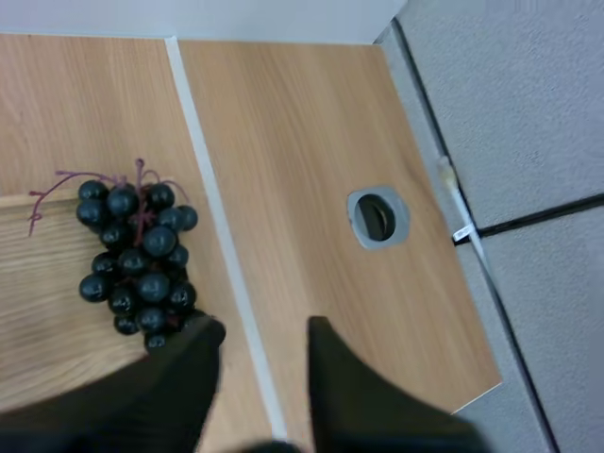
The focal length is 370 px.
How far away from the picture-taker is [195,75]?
1.196ft

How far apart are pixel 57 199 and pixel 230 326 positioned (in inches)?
6.58

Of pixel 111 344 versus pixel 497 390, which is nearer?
pixel 111 344

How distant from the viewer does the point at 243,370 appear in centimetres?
31.3

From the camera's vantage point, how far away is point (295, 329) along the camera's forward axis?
0.34 metres

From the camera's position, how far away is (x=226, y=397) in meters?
0.30

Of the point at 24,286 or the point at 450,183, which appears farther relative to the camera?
the point at 450,183

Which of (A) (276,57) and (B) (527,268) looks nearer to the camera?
(B) (527,268)

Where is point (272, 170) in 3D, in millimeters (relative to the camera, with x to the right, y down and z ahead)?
(-33, -61, 372)

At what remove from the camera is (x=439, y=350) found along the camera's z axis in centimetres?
39.7

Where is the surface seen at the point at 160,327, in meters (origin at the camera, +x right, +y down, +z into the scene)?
(-0.098, 0.066, 0.248)

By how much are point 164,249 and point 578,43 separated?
36.0 cm

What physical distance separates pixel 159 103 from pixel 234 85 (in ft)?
0.26

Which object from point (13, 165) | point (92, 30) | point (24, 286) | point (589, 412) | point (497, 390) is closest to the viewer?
point (24, 286)

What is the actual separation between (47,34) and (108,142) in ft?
0.36

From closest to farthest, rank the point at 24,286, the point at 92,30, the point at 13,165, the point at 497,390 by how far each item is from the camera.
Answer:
the point at 24,286
the point at 13,165
the point at 92,30
the point at 497,390

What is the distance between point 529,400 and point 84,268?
0.47m

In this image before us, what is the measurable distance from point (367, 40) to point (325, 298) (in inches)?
13.13

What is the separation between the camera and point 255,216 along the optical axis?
0.35m

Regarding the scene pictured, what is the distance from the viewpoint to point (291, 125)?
395 mm

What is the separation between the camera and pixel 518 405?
0.41 m

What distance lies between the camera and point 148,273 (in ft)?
0.81

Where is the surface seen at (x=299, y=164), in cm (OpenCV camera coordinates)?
(-0.5, -6.9, 38.7)
